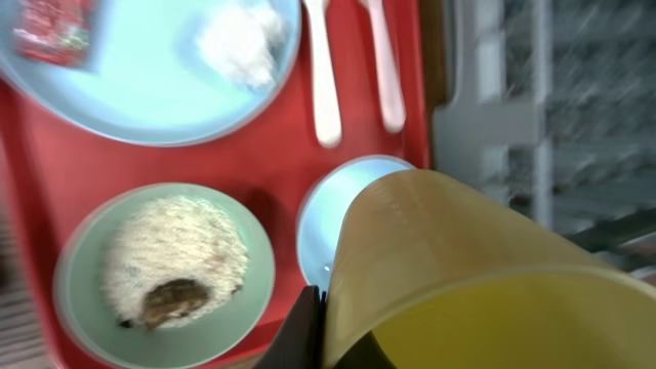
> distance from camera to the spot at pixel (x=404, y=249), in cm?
7.6
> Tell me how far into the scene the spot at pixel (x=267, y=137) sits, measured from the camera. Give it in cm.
25.9
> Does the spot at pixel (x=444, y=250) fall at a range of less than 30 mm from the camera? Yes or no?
no
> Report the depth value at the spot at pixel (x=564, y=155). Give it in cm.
35.6
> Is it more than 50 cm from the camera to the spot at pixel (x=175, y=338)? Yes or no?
no
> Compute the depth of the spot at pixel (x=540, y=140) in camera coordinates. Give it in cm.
22.9
